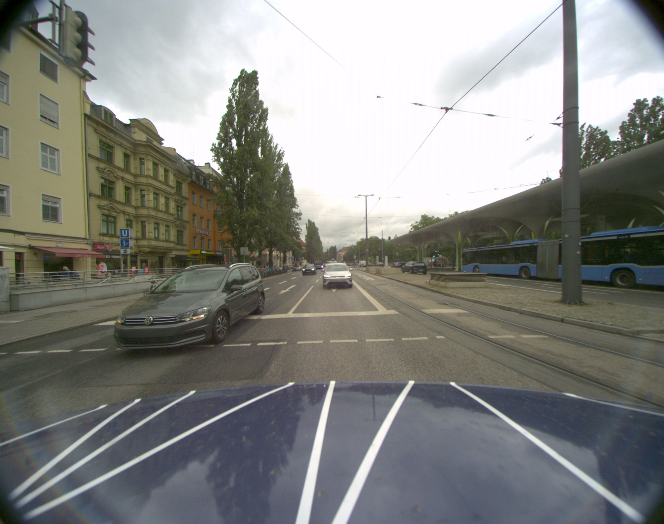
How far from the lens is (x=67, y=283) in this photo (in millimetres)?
15995

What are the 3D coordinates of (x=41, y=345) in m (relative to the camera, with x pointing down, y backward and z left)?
(1.93, -5.56, 6.96)

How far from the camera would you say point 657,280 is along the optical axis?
1048cm

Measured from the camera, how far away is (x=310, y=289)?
1494 cm

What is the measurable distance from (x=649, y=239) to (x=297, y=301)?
16372 millimetres

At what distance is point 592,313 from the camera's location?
648cm

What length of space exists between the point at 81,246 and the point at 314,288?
65.0 ft

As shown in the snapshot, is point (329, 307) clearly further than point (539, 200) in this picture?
No

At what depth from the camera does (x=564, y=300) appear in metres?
7.04

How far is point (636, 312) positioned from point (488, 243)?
3312 inches

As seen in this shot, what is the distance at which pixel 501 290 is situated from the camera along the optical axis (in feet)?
37.6

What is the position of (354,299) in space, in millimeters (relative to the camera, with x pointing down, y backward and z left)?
(1595, -10584, -968)

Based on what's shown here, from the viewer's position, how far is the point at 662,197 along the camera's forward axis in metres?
14.2

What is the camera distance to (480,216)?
78.0 ft

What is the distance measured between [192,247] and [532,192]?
3879cm

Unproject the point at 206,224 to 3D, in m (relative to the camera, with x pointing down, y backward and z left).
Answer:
(-6.49, -37.58, 20.51)

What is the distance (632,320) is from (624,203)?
79.3ft

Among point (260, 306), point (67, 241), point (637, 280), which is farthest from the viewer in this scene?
point (67, 241)

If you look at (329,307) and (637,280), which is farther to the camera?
(637,280)

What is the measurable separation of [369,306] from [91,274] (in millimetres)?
24188

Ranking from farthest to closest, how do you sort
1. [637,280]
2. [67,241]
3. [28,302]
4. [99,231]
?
[99,231], [67,241], [637,280], [28,302]

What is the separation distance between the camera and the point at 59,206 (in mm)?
17606

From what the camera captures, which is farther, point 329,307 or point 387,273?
point 387,273
